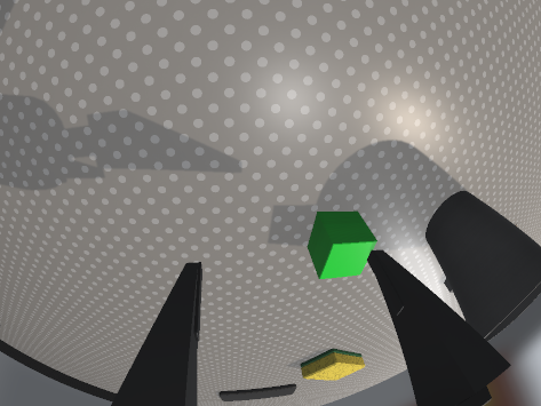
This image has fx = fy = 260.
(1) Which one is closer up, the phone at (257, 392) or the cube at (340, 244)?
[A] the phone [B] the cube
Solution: B
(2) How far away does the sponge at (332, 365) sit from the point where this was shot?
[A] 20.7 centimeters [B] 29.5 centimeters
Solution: B
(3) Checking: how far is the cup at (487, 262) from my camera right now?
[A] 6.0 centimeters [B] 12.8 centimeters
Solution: B
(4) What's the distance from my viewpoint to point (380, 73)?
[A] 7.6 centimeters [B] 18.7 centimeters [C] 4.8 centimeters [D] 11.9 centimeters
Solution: D
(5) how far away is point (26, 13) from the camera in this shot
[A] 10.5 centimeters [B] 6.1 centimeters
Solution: B
